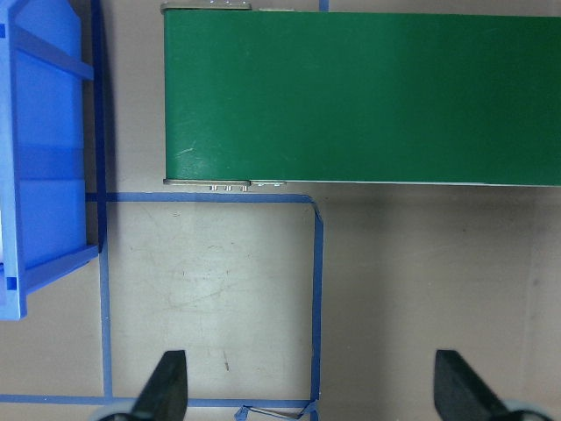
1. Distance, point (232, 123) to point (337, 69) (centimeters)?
That's roughly 10.6 centimeters.
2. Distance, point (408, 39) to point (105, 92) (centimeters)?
That's roughly 31.0 centimeters.
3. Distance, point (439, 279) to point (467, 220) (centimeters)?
That's roughly 7.2 centimeters.
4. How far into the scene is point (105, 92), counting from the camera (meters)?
Point (105, 92) sits about 0.434 meters away.
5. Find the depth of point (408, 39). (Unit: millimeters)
That's 363 millimeters.
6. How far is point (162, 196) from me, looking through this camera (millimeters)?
It's roughly 446 millimeters from the lens.
